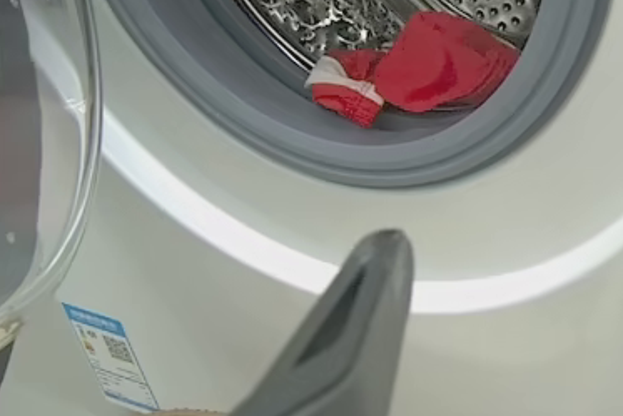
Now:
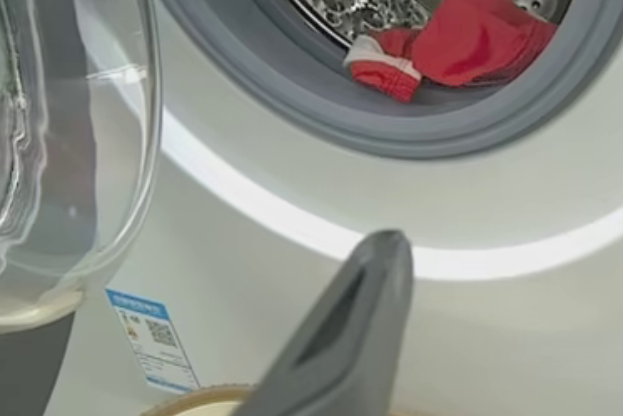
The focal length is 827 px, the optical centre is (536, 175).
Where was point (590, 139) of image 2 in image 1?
[548, 176]
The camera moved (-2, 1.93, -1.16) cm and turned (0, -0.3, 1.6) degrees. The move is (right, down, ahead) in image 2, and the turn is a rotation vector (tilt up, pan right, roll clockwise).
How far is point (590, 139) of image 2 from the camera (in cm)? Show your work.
Same point in image 1: (548, 176)
Lens distortion: small
With the camera's turn undone = (548, 176) rotated by (0, 0.3, -1.6) degrees = (552, 176)
Disparity in x = 552 - 590 = -38 px
Pixels from centre = 552 - 536 = 16 px
Depth = (focal length * move right - pixels from centre * move ahead) / disparity = (827 * (-2) - 16 * (-1.16)) / (-38) = (-1654 - (-18.56)) / (-38) = -1635.44 / (-38) = 43.0 cm
